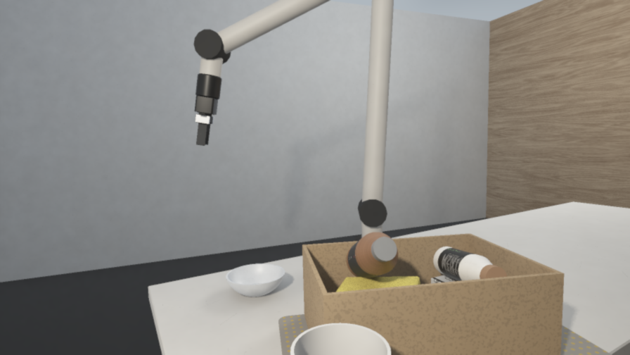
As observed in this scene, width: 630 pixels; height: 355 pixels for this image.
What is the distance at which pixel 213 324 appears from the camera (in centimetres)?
58.0

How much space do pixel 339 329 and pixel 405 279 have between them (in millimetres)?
176

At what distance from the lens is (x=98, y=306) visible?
2.391 m

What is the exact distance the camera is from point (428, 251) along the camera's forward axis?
62.2 cm

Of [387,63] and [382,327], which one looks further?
[387,63]

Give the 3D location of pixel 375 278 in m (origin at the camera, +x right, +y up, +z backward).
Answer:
(0.089, -0.149, -0.529)

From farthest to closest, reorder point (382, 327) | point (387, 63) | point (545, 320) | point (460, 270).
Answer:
point (387, 63)
point (460, 270)
point (545, 320)
point (382, 327)

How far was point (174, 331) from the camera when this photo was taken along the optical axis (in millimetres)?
561

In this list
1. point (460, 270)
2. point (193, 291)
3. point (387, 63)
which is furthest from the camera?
point (387, 63)

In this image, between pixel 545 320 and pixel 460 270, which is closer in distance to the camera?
pixel 545 320

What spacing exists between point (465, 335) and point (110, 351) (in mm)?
2032

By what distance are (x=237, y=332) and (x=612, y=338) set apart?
1.786 ft

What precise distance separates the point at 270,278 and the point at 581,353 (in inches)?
20.35

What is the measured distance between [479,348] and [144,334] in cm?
207.7

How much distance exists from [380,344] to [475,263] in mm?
218

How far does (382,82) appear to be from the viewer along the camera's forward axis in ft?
2.863

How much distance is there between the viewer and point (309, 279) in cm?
51.1

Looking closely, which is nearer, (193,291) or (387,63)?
(193,291)

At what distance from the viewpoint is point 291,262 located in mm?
871

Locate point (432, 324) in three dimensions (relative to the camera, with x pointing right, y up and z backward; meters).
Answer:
(0.137, -0.171, -0.419)

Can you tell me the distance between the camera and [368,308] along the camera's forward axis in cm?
40.5

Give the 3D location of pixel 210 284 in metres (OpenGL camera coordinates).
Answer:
(-0.217, -0.222, -0.744)

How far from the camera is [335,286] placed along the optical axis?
60.2 centimetres
